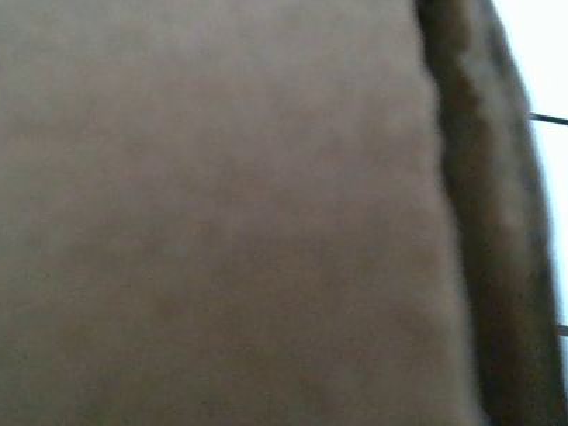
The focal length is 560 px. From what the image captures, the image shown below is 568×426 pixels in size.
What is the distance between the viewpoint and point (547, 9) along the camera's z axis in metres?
0.29

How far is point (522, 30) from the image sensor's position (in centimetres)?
27.6

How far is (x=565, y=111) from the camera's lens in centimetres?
24.8

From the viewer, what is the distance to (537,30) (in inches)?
10.90

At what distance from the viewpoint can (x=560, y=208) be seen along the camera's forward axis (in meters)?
0.22
